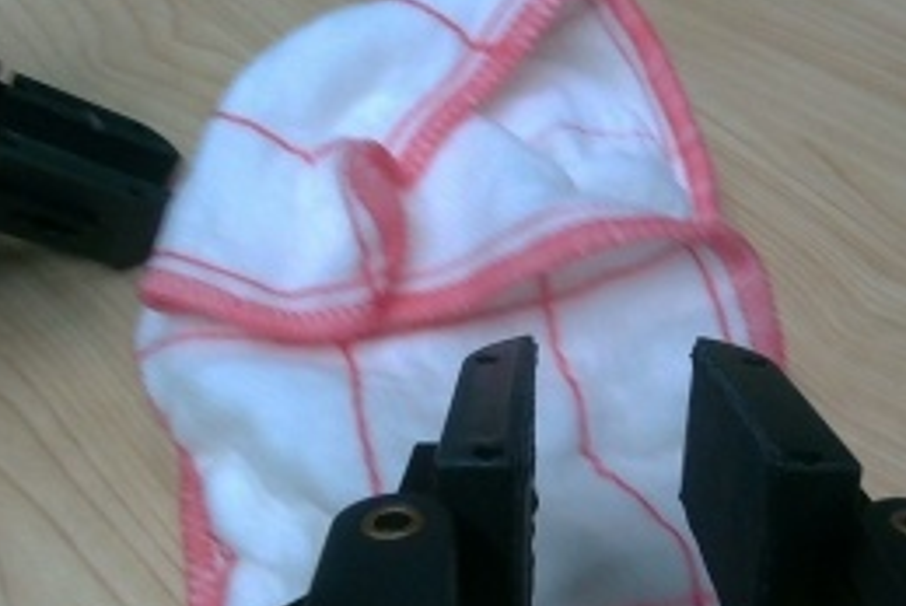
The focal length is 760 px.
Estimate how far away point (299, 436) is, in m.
0.138
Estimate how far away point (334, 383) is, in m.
0.147
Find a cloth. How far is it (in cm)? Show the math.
Position in the image: (449, 197)
Edge pixels: (164, 410), (768, 293)
Apparent size = √((768 - 164)² + (410 - 293)²) = 615 px
Physical size ≈ 12.4 cm
Depth = focal length · physical size / apparent size = 760 · 12.4 / 615 = 15.3 cm
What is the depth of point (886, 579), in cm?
6.6
